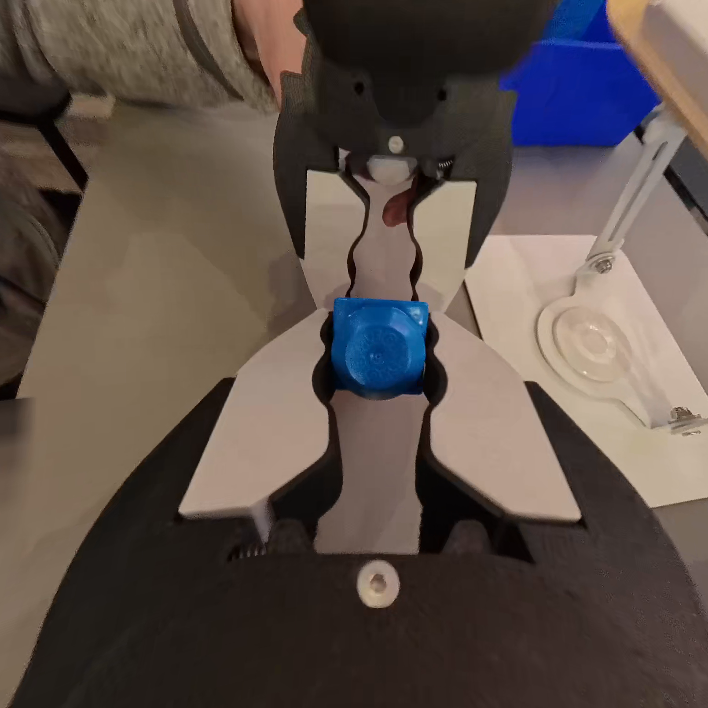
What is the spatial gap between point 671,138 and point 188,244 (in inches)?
12.47

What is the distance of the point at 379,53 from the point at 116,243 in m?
0.275

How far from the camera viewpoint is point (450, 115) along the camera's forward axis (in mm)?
126

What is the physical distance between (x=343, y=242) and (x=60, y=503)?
197 mm

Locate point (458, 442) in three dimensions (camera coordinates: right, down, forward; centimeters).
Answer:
(2.3, 1.9, 7.6)

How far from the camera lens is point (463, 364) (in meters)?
0.098

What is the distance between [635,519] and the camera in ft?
0.200

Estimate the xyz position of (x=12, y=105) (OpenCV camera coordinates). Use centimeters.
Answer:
(-33.0, -24.4, 35.8)

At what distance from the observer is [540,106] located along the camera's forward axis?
322 mm

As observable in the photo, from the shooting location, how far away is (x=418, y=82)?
0.122 meters

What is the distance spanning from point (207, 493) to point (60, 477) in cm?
18.8

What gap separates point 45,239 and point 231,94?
0.166 m

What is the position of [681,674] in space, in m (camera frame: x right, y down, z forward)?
(0.042, 0.041, 0.045)

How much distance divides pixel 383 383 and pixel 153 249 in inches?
9.62

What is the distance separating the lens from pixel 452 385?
91mm

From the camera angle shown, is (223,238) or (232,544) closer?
(232,544)

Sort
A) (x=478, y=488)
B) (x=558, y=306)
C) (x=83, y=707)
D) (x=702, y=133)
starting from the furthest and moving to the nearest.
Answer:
(x=558, y=306), (x=702, y=133), (x=478, y=488), (x=83, y=707)

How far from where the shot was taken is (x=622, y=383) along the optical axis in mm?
248

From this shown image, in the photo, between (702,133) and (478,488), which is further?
(702,133)

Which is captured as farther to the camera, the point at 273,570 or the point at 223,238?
the point at 223,238

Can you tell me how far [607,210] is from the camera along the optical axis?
34.0 cm

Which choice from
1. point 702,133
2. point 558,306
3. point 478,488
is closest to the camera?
point 478,488

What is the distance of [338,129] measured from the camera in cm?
13.2
